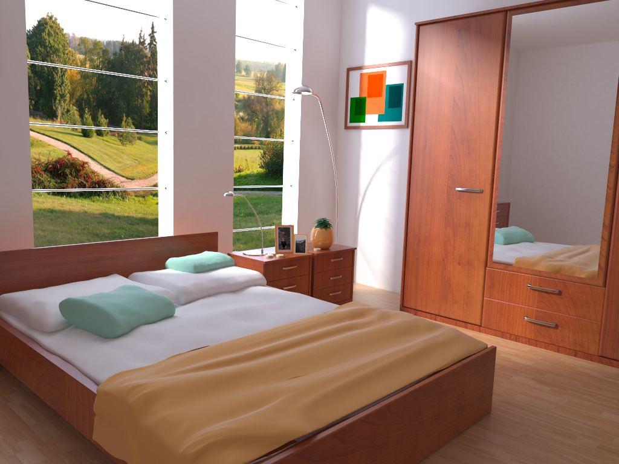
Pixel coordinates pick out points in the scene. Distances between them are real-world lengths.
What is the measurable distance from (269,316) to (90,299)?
31.7 inches

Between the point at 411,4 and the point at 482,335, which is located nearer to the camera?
the point at 482,335

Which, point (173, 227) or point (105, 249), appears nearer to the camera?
point (105, 249)

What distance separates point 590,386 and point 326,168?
273 centimetres

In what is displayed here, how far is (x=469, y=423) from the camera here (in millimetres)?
2189

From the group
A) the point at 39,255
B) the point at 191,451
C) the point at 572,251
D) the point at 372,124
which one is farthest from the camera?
the point at 372,124

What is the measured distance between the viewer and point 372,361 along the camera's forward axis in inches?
77.5

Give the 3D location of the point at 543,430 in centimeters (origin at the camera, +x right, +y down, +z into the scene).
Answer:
(95, 81, 219)

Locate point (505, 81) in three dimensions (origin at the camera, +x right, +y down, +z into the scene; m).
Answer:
(1.17, -0.90, 3.20)

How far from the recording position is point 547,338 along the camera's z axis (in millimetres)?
3147

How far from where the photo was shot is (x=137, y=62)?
17.8 ft

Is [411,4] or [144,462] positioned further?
[411,4]

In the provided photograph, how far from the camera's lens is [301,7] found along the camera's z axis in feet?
14.1

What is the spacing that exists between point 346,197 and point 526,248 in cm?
186

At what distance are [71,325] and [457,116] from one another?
254cm

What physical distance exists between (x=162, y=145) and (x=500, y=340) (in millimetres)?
2531

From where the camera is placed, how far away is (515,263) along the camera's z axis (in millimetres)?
3234

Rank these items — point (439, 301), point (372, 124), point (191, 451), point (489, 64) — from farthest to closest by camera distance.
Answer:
point (372, 124)
point (439, 301)
point (489, 64)
point (191, 451)

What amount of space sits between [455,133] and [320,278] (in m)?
1.32

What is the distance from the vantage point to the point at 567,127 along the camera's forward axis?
9.76 ft

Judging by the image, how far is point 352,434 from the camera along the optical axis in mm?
1600

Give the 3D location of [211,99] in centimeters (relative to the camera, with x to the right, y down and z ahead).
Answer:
(-68, -93, 374)

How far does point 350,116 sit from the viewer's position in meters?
4.60
